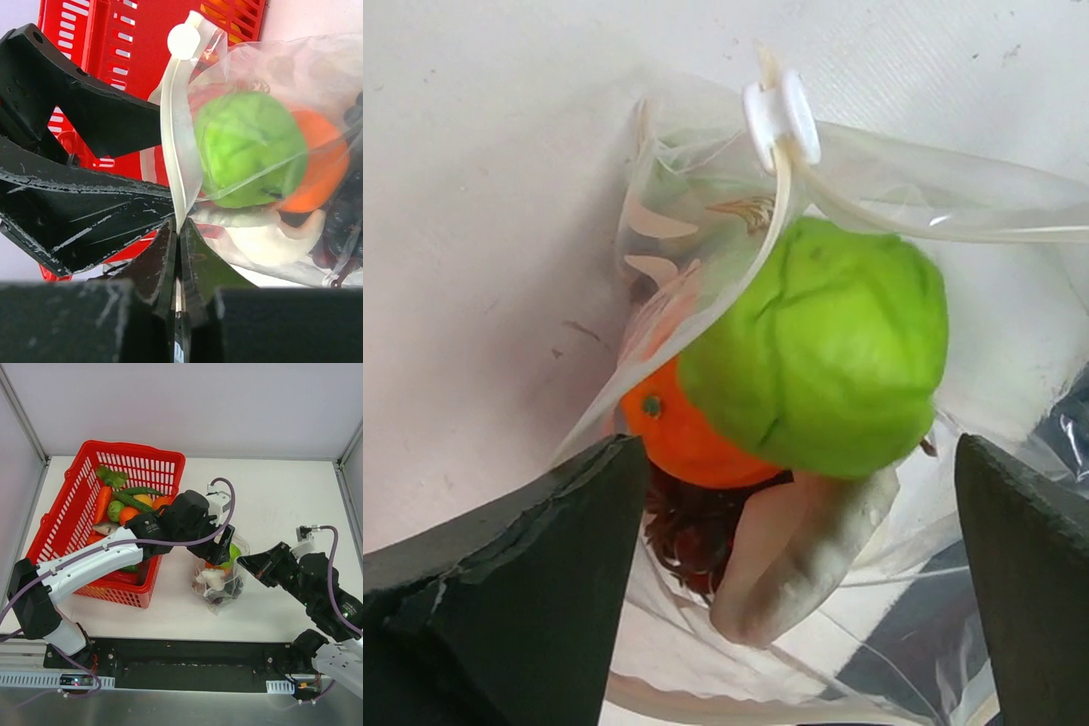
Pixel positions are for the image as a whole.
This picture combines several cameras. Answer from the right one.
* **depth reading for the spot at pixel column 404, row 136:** 308 millimetres
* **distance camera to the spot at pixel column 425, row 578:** 74 millimetres
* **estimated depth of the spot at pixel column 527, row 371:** 323 millimetres
